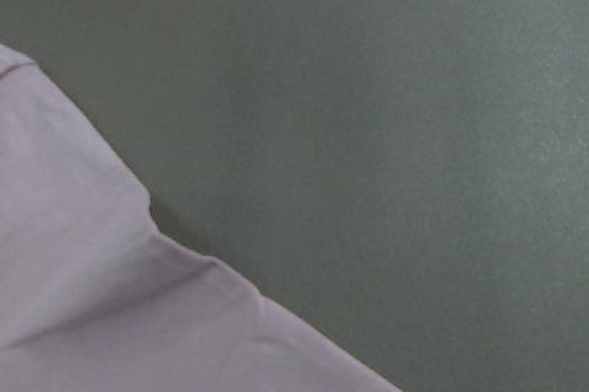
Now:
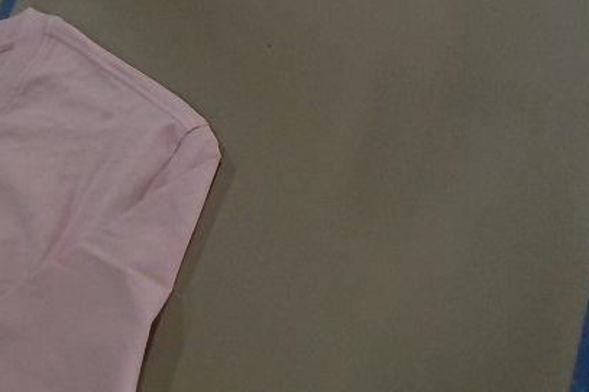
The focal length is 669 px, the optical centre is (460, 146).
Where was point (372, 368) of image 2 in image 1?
[444, 389]
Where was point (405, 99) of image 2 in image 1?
out of view
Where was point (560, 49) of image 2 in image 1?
out of view
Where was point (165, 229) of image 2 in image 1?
out of view
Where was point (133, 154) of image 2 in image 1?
out of view
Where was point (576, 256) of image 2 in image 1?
out of view
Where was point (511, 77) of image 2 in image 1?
out of view
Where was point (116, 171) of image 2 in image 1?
out of view
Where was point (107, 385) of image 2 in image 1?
out of view
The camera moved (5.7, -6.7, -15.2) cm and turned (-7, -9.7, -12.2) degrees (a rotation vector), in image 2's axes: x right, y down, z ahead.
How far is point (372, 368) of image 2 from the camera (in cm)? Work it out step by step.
Same point in image 1: (444, 389)
Lens distortion: small
With the camera's turn undone = (444, 389) rotated by (7, 9.7, 12.2) degrees = (515, 305)
Parallax in x = 515 − 372 = 143 px
Pixels from centre = 515 − 460 = 55 px
Depth = (focal length × move right − pixels from centre × move ahead) ÷ parallax = (669 × 5.7 − 55 × (-15.2)) ÷ 143 = (3813.3 − (-836)) ÷ 143 = 4649.3 ÷ 143 = 32.5 cm
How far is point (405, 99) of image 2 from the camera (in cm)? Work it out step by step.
Same point in image 1: out of view, so can't triangulate
Depth ≈ 37.4 cm
